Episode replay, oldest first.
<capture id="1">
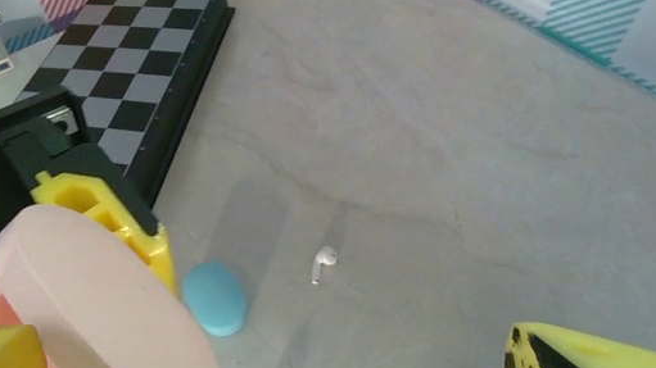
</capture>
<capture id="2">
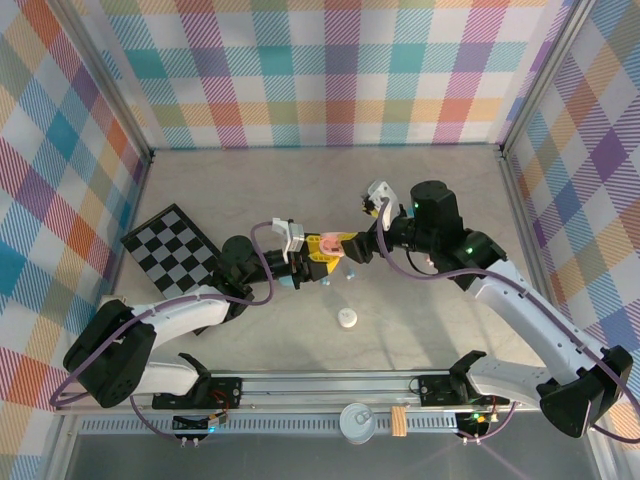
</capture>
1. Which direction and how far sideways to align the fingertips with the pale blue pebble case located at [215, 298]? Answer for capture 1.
4.2 centimetres left.
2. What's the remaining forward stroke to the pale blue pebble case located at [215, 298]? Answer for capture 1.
Roughly 23.5 centimetres.
